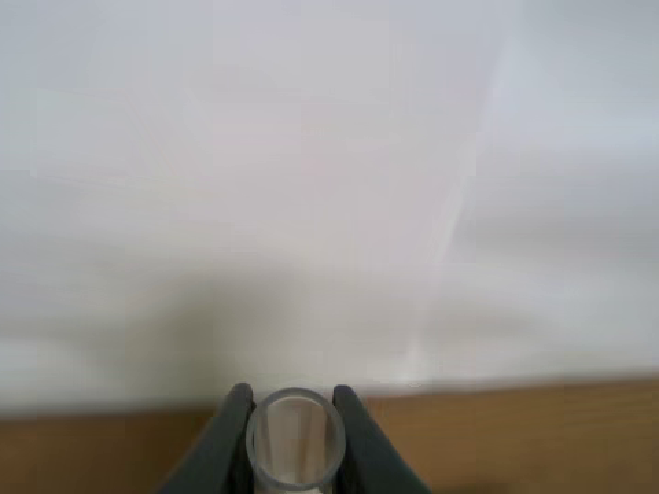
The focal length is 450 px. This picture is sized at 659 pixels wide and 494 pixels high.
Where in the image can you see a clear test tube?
[294, 446]

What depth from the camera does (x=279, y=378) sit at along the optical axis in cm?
36.8

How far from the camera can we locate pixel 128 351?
0.324 metres

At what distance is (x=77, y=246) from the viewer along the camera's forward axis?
0.260 metres

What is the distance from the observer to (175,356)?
33.4cm

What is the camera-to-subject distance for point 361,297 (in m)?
0.326

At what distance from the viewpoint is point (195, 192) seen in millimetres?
252

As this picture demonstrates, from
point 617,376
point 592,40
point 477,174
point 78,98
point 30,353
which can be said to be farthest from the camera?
point 617,376

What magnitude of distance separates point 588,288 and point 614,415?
137 mm

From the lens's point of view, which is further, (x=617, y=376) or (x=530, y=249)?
(x=617, y=376)

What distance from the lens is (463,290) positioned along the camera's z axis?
0.339 m

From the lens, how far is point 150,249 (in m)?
0.271

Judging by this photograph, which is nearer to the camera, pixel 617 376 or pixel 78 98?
pixel 78 98

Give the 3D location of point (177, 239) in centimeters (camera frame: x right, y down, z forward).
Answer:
(-9.4, -0.5, 27.0)

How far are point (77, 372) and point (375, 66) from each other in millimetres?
308

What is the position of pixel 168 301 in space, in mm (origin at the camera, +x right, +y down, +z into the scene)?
(-112, 37, 299)

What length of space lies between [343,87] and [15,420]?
0.376 metres

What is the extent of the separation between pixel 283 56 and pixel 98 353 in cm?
25.3
